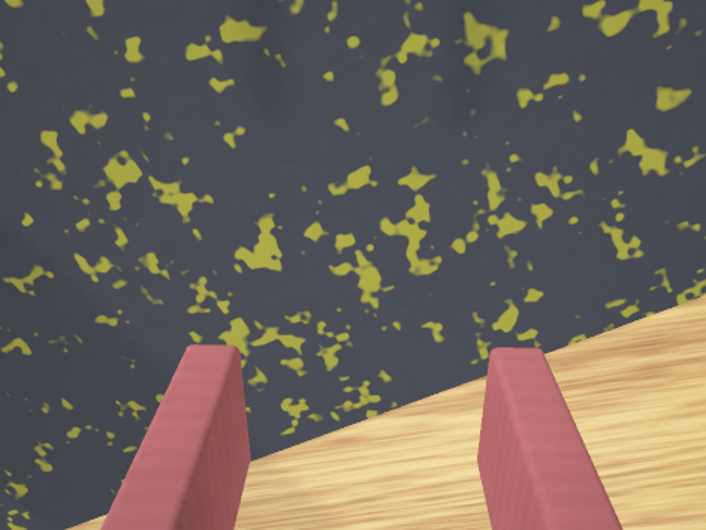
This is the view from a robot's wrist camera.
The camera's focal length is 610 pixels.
how far is it the spot at (139, 35) to the spot at (699, 491)
Answer in centimetres. Answer in JSON. -> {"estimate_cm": 18.0}
how far is it the spot at (338, 376) to the spot at (477, 135)
Answer in centimetres. Answer in JSON. -> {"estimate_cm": 6.8}
how far is it the spot at (482, 145) to the spot at (205, 303)
Answer in centimetres. Answer in JSON. -> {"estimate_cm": 7.3}
What depth would a depth sensor at the camera report for the spot at (699, 491) in centimetres? Answer in JSON. -> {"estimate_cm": 16.6}
what depth is the spot at (205, 303) at
Answer in centimetres. Answer in JSON. -> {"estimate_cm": 14.6}
please estimate depth for the spot at (338, 376)
Answer in centimetres. Answer in JSON. -> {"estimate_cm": 15.4}
What distance separates the spot at (139, 35) from the camera in centimetres? Answer in JSON. -> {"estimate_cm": 12.0}
Please report the distance between the lens and the spot at (612, 114). Answer in centimetres. Answer in JSON. -> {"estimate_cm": 12.2}
